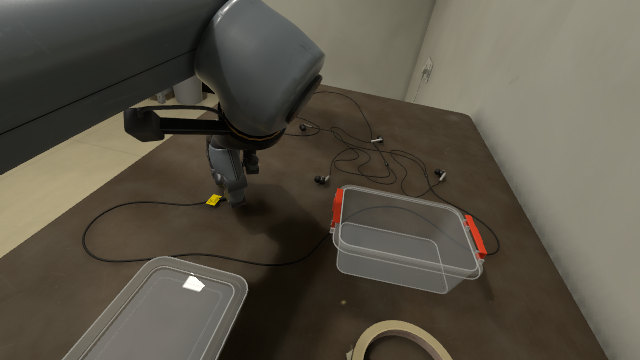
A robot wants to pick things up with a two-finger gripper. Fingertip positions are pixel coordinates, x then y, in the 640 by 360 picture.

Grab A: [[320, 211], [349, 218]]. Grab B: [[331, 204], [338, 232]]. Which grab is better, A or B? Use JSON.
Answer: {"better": "A", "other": "finger_hits_object"}

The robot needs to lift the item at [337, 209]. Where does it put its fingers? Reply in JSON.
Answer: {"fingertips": [[320, 221], [346, 226]]}

